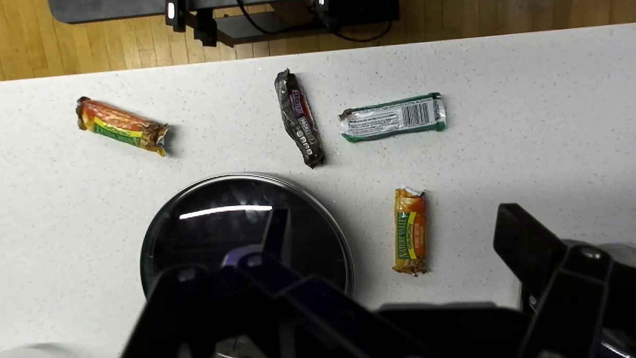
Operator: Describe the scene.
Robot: Several wrapped snack bars lie spread out on a speckled white surface, near a round, shiny black object with a metallic rim. Dark gripper parts show along the bottom, and a wooden floor is visible at the top.
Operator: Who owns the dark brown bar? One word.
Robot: Unknown
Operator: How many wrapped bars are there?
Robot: Four wrapped bars
Operator: How much is the distance from the point at (78, 309) to the orange-wrapped granola bar at pixel (120, 125) (cm)? Digits only.
Robot: 31.2
Operator: Give the depth of the orange-wrapped granola bar at pixel (120, 125) relative to the camera. I need it in cm. Digits only.
Robot: 50.1
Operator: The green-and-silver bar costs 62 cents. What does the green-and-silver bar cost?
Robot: 62 cents
